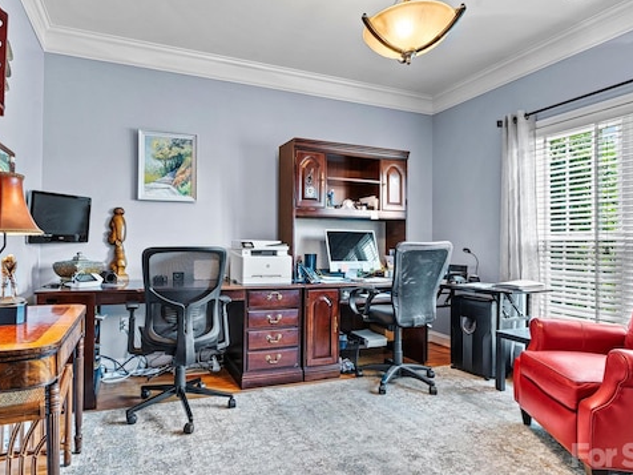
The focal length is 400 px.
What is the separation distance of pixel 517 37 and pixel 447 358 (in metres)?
2.78

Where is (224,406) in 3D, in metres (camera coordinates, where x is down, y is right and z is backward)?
(1.10, -0.61, -2.59)

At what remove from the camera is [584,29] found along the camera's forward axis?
3168 mm

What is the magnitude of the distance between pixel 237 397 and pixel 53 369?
5.46ft

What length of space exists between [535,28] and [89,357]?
13.1 feet

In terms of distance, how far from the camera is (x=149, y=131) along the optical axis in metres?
3.27

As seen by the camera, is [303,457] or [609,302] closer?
[303,457]

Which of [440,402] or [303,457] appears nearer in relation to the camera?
[303,457]

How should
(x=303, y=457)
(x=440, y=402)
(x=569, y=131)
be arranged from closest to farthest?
(x=303, y=457) → (x=440, y=402) → (x=569, y=131)

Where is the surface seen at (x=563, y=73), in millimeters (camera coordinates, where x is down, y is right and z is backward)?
(-1295, 1937, -3373)

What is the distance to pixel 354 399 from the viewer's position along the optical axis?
2783 millimetres

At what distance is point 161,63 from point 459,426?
3.46 meters

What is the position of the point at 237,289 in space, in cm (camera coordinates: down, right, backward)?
(38, -59, -291)

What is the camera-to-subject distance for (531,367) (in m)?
2.27

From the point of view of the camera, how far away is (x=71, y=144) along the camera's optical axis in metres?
3.01

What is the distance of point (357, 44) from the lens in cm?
335

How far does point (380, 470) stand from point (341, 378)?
1.32m

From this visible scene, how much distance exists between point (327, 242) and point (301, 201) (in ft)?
1.67

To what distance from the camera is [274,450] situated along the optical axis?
6.79 feet

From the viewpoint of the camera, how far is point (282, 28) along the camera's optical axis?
3.07 meters

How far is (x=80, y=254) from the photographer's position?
2.87m

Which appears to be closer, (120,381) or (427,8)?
(427,8)

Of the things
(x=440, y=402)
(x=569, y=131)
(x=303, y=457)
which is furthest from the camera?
(x=569, y=131)
